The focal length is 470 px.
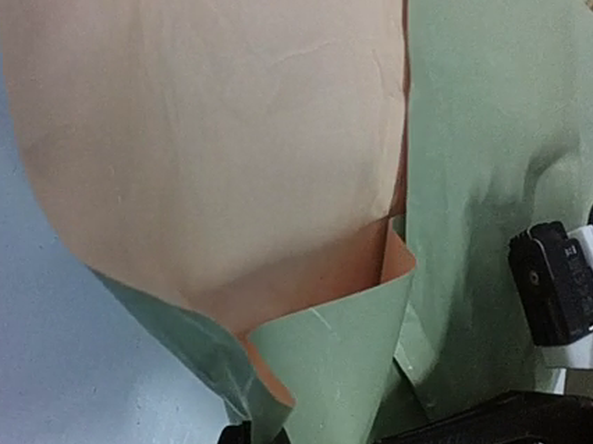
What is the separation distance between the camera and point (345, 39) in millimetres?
200

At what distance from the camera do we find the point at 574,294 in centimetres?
18.4

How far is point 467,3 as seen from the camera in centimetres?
23.8

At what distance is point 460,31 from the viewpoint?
0.236 metres

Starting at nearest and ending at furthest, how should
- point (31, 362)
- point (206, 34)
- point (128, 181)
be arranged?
1. point (31, 362)
2. point (128, 181)
3. point (206, 34)

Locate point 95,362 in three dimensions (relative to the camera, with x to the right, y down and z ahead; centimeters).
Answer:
(-6.1, 4.4, 13.1)

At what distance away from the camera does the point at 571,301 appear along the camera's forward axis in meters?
0.184

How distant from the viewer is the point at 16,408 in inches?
4.53

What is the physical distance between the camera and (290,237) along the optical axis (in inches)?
6.84

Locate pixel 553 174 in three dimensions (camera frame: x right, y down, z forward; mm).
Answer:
(150, -26, 249)

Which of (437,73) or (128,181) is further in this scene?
(437,73)

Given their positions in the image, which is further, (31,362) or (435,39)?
(435,39)

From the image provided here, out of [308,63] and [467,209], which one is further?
[467,209]

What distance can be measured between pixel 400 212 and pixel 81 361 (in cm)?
14.0

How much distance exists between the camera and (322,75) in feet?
0.625

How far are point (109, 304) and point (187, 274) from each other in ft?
0.090

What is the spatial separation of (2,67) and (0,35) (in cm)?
1.1

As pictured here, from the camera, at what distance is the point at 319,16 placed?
0.195 meters

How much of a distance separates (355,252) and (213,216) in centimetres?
6.1

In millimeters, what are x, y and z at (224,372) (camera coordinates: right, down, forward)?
(-21, 46, 139)

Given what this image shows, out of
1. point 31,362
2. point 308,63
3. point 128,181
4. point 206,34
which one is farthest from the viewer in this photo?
point 308,63

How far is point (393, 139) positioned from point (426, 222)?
0.041m

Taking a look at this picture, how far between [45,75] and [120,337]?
85mm
